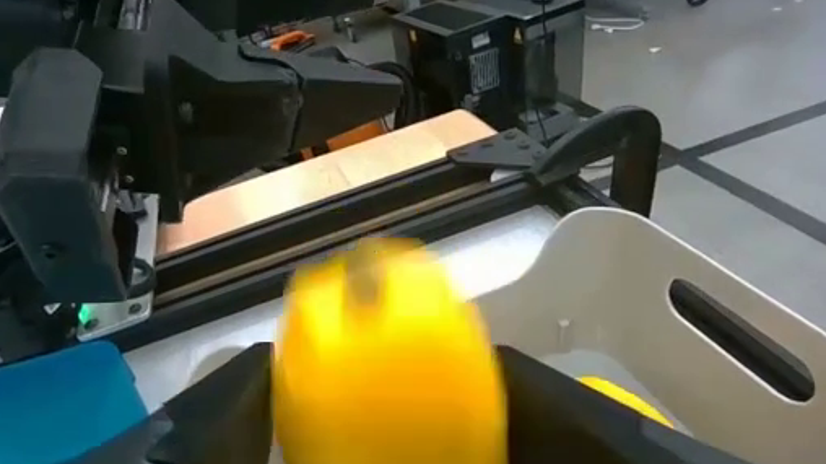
* **the light grey basket seen at x=630, y=256 ahead of fingertips along the gripper's pointing direction:** 4.6 inches
* **lateral correction for the light grey basket seen at x=630, y=256:** right 4.5 inches
